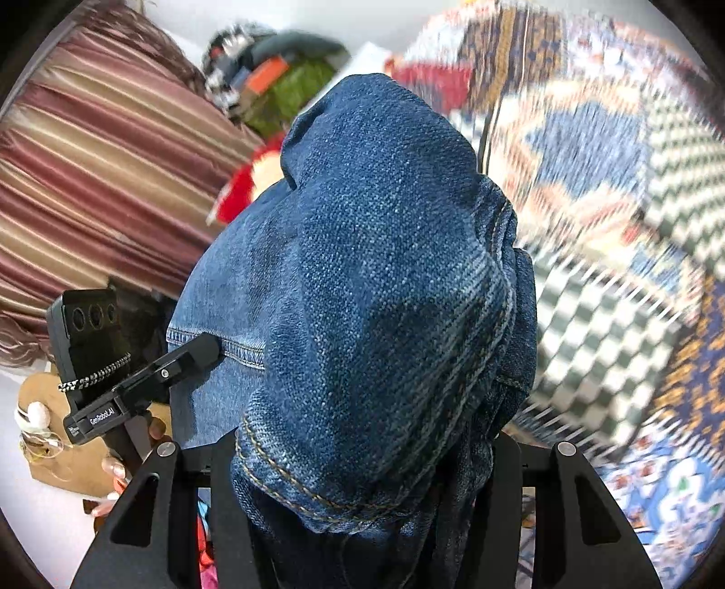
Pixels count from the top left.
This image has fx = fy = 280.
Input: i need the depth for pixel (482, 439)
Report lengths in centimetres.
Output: 6.9
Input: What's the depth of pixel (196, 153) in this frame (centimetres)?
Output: 125.0
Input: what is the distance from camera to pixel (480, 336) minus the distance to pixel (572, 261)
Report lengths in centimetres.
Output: -10.3
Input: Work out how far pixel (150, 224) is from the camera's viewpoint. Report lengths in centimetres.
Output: 118.4
